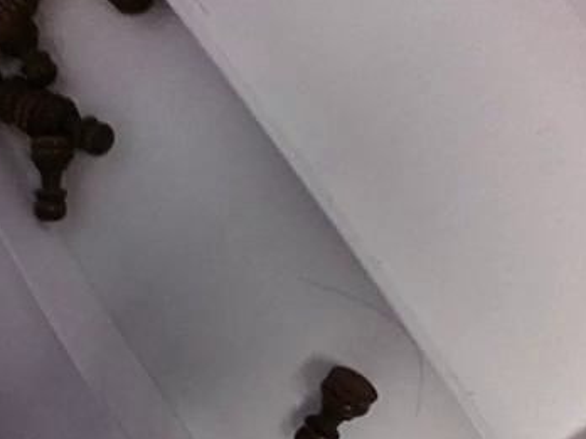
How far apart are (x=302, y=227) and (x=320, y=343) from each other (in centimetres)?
3.5

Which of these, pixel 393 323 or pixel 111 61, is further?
pixel 111 61

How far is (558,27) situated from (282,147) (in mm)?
94

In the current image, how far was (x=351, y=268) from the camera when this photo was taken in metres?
0.167

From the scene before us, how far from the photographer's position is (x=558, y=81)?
158 millimetres

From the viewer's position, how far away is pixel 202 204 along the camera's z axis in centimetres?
17.6

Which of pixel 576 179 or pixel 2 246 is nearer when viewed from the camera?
pixel 576 179

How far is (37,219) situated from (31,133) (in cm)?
2.9

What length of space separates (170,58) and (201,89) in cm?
1.6

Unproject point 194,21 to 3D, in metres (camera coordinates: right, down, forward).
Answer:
(-0.032, -0.065, 0.179)

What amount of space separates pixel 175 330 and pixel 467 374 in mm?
90

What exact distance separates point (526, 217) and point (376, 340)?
57mm

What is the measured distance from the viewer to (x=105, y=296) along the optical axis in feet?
0.592

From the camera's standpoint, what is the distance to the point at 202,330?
0.571 ft

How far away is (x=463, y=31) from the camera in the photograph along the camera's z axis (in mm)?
164

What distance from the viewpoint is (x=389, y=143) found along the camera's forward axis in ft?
0.546

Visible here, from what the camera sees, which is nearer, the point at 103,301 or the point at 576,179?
the point at 576,179

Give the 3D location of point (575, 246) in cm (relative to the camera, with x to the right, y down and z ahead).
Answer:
(8.3, 0.7, 15.5)

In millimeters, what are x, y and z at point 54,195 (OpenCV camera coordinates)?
(-77, -9, 176)

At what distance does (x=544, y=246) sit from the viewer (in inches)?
6.16

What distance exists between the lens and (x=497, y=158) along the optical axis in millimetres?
160
